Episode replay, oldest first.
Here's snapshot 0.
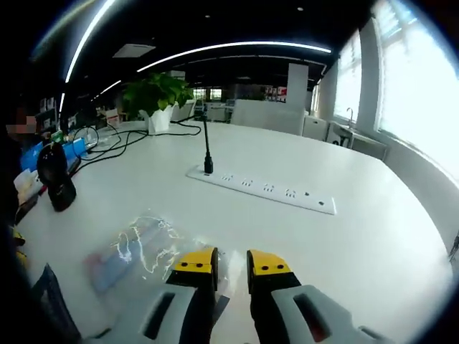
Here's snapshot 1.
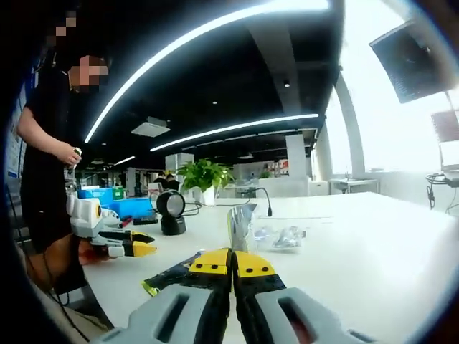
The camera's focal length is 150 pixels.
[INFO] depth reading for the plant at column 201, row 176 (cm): 94.2
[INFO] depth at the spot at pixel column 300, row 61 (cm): 191.9
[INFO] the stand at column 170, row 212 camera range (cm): 40.8
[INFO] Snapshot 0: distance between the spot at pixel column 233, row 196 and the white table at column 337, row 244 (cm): 17.8
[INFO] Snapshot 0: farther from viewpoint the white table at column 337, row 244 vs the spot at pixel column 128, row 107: spot at pixel column 128, row 107
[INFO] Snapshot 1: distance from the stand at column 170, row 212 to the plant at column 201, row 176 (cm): 54.6
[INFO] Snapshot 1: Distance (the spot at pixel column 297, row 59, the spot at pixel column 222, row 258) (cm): 291.4
